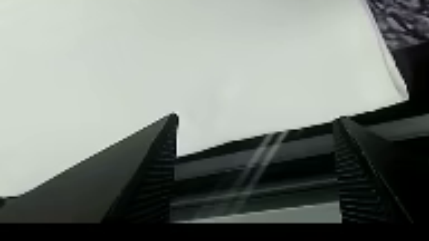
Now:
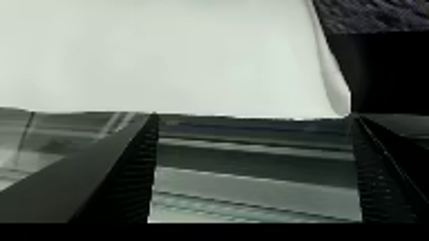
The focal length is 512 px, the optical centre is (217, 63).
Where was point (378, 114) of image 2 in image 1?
[420, 117]
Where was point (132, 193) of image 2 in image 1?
on the gripper
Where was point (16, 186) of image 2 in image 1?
on the gripper
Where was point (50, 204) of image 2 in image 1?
on the gripper
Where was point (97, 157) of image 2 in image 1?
on the gripper
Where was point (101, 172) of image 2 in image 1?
on the gripper
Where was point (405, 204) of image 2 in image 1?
on the gripper
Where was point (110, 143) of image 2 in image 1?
on the gripper
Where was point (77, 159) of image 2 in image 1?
on the gripper
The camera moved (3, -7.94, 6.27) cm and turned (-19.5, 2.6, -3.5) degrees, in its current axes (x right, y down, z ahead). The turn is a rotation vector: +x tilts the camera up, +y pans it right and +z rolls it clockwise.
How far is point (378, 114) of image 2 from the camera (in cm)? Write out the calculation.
Match in image 1: (420, 117)
Lens distortion: small
With the camera's turn undone = (420, 117) rotated by (19.5, -2.6, 3.5) degrees = (399, -47)
Disparity in y = -47 - 114 = -161 px
Pixels from centre = -47 - 63 = -110 px
Depth = (focal length · move down - pixels from centre · move ahead) / disparity = (512 · (-7.94) - (-110) · 6.27) / (-161) = (-4065.28 - (-689.7)) / (-161) = -3375.58 / (-161) = 21.0 cm
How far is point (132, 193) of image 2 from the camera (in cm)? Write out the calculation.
Match in image 1: it moves with the camera, so can't triangulate
Depth ≈ 15.6 cm
